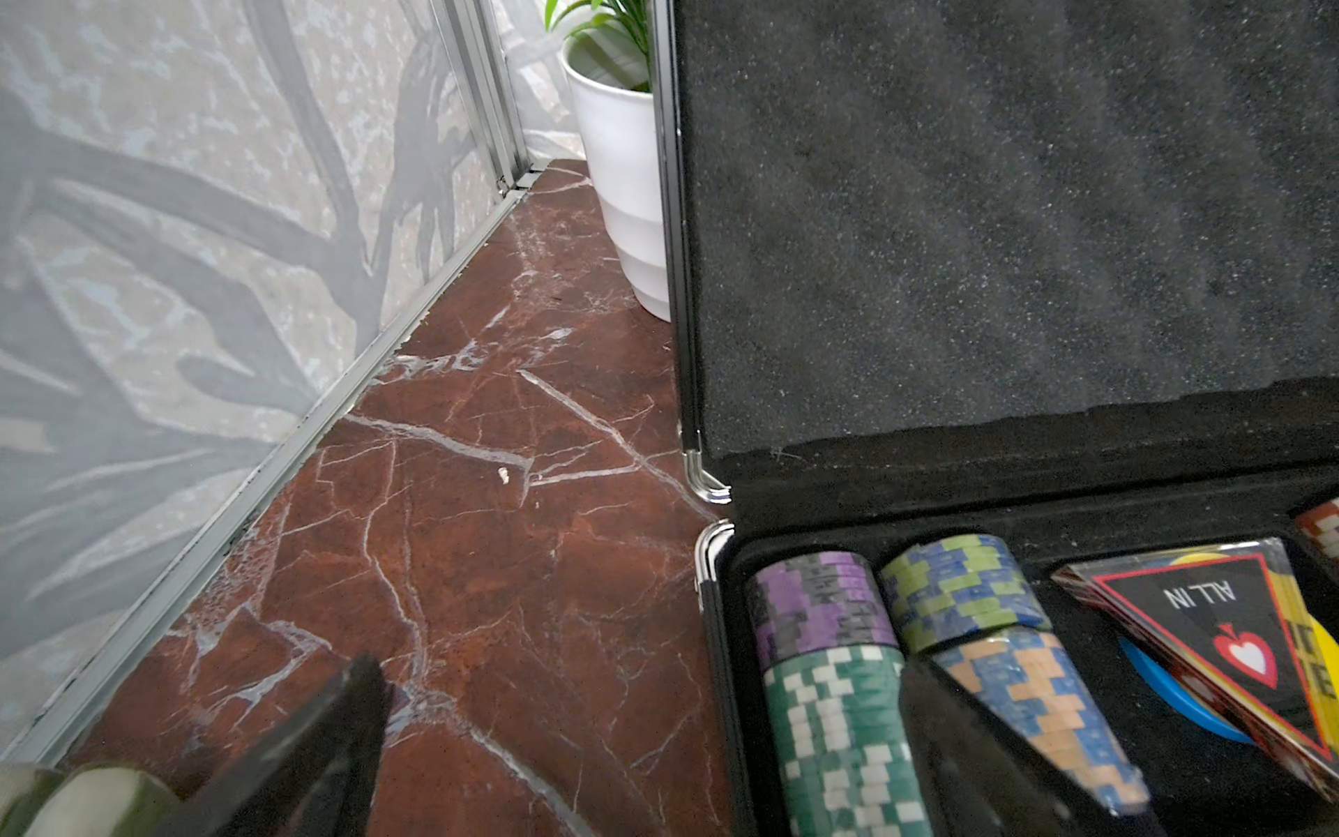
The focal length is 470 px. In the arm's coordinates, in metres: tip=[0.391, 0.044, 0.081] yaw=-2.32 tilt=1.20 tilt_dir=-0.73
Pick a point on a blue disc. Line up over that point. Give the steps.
Blue disc: at (1155, 675)
Spot straight below the gripper: (677, 747)
Offset right in the image ≈ 0.146 m
Offset up in the image ≈ 0.013 m
Image right, in the arm's axes = (cos(yaw), sin(yaw)) = (cos(-2.32), sin(-2.32)) = (-0.681, -0.732)
Image up, in the arm's axes = (-sin(yaw), cos(yaw)) = (0.732, -0.681)
Move = offset right × image right + offset up × image up = 0.146 × (-0.681, -0.732) + 0.013 × (0.732, -0.681) = (-0.090, -0.116) m
Goal = tip + move = (0.391, 0.044) + (-0.090, -0.116) = (0.301, -0.072) m
Distance to move = √((-0.090)² + (-0.116)²) = 0.147 m
Lined up before the move (within 0.02 m)? 0.147 ≥ 0.02, so no
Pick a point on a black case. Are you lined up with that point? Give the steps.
Black case: at (1178, 466)
Spot straight below the gripper: (677, 747)
Offset right in the image ≈ 0.171 m
Offset up in the image ≈ 0.066 m
Image right, in the arm's axes = (cos(yaw), sin(yaw)) = (cos(-2.32), sin(-2.32)) = (-0.681, -0.732)
Image up, in the arm's axes = (-sin(yaw), cos(yaw)) = (0.732, -0.681)
Move = offset right × image right + offset up × image up = 0.171 × (-0.681, -0.732) + 0.066 × (0.732, -0.681) = (-0.068, -0.170) m
Goal = tip + move = (0.391, 0.044) + (-0.068, -0.170) = (0.323, -0.126) m
Distance to move = √((-0.068)² + (-0.170)²) = 0.183 m
Lined up (within 0.02 m)? 0.183 ≥ 0.02, so no
